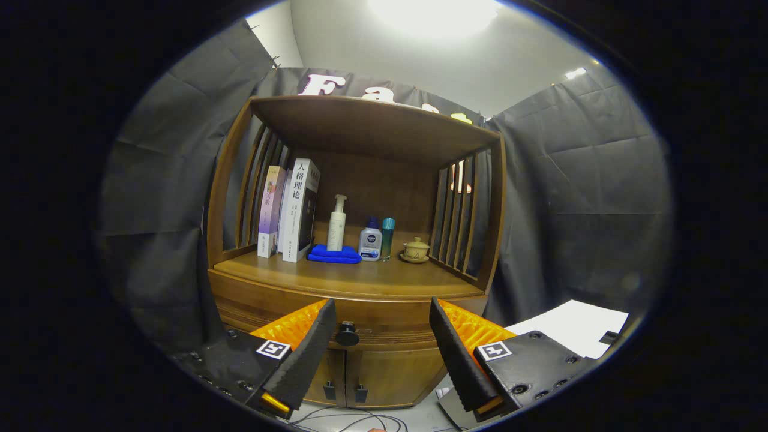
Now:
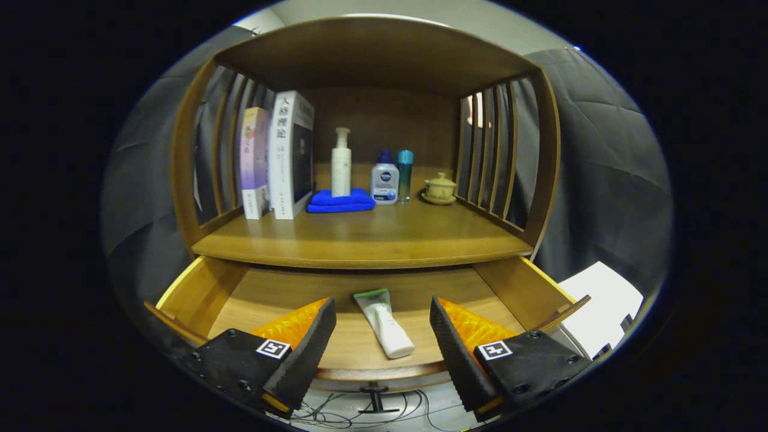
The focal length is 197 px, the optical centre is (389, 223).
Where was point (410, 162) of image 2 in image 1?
[391, 228]
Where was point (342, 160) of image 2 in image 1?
[338, 222]
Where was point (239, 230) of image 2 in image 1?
[250, 261]
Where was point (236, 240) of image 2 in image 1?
[247, 267]
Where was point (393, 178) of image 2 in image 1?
[377, 240]
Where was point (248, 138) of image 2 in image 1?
[269, 192]
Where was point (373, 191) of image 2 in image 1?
[360, 249]
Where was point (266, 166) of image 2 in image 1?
[279, 217]
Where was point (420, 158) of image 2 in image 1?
[401, 224]
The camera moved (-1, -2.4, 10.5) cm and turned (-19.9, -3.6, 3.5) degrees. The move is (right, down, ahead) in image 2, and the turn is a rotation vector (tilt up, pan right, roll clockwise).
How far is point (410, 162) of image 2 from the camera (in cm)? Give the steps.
Match in image 1: (391, 228)
Lens distortion: too large to triangulate
Depth ≈ 43.5 cm
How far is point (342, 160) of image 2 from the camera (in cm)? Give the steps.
Match in image 1: (338, 222)
Lens distortion: too large to triangulate
Depth ≈ 39.9 cm
